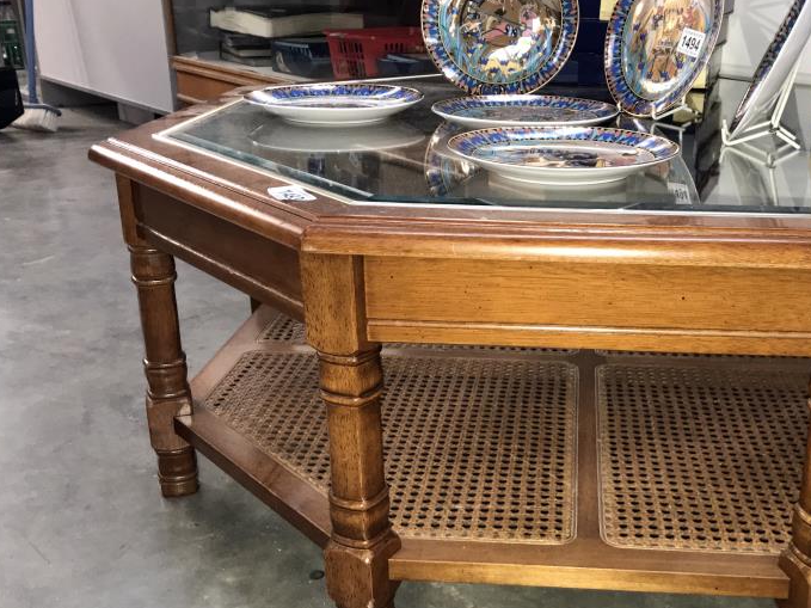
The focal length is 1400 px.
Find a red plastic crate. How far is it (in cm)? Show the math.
Location: (369, 48)
Opposite edges: (332, 57), (421, 36)
Size in the image = sqrt((421 - 332)^2 + (57 - 36)^2) = 91 px
Physical size: about 15.2 cm
Depth = focal length * physical size / size in the image = 1400 * 15.2 / 91 = 233.8 cm
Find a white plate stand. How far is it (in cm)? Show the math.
Location: (766, 131)
Opposite edges: (744, 154), (796, 72)
Size in the image = sqrt((796 - 744)^2 + (154 - 72)^2) = 97 px
Physical size: about 10.0 cm
Depth = focal length * physical size / size in the image = 1400 * 10.0 / 97 = 144.3 cm
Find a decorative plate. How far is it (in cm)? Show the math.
Location: (563, 153)
Opposite edges: (450, 148), (676, 153)
Size in the image = sqrt((676 - 450)^2 + (153 - 148)^2) = 226 px
Physical size: about 20.6 cm
Depth = focal length * physical size / size in the image = 1400 * 20.6 / 226 = 127.6 cm
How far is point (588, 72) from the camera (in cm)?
174.3
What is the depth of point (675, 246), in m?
1.11
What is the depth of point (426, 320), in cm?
117.3
